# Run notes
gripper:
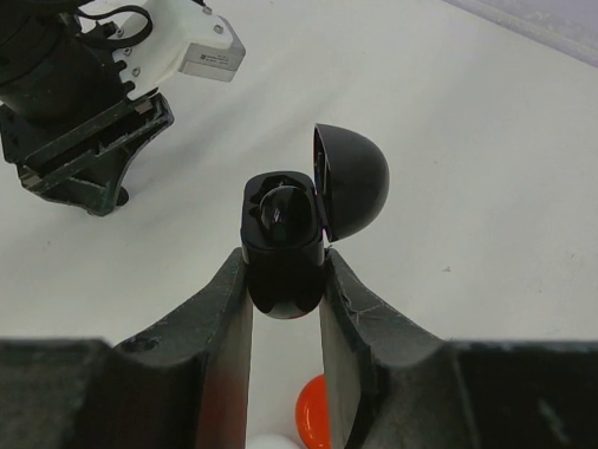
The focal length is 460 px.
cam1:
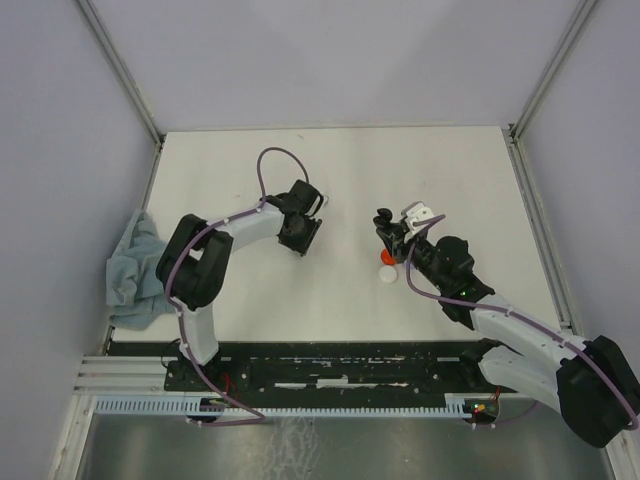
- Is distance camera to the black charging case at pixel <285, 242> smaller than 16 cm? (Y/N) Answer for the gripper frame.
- Y
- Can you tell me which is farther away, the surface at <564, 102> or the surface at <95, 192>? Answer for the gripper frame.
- The surface at <564, 102> is deeper.
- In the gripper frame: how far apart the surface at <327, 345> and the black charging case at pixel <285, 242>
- My estimate is 2.9 cm.
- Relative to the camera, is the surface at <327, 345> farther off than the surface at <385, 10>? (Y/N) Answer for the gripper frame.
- N
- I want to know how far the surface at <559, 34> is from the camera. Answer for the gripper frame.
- I'd say 50.9 cm.
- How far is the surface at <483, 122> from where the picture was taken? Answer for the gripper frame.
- Maybe 44.4 cm.
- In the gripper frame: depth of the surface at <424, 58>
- It's roughly 49.1 cm from the lens.
